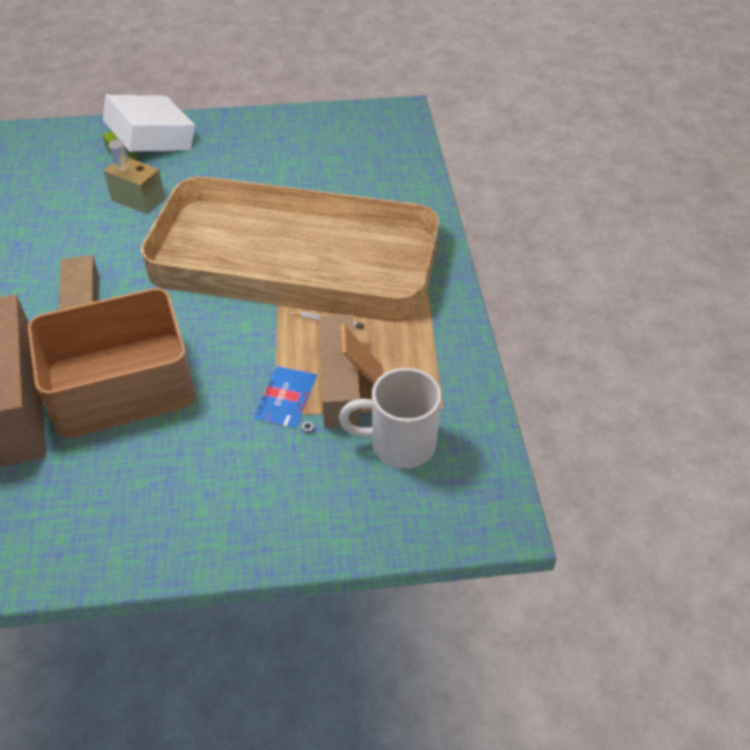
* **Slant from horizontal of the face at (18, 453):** 90°
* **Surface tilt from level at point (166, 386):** 90°
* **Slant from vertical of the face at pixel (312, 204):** 0°
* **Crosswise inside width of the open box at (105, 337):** 122 millimetres
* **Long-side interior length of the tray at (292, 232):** 380 millimetres
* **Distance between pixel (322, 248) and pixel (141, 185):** 277 millimetres
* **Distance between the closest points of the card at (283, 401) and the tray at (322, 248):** 105 millimetres
